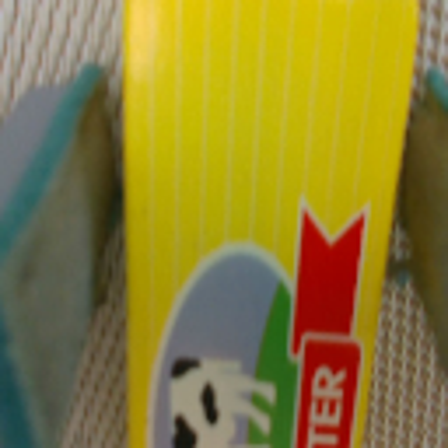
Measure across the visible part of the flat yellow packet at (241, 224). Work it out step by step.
Real size ~ 2.7 cm
Edges: (127, 224), (390, 224)
Size in pixels = 390 - 127 = 263 px
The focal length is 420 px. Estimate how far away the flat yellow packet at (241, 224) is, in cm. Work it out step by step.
Distance from the camera = focal length * real size / size in pixels = 420 * 2.7 / 263 = 4.3 cm
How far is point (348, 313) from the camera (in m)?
0.046
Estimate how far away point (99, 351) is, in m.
0.060
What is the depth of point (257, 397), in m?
0.048
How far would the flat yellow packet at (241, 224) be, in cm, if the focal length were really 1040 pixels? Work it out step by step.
Distance from the camera = focal length * real size / size in pixels = 1040 * 2.7 / 263 = 10.7 cm
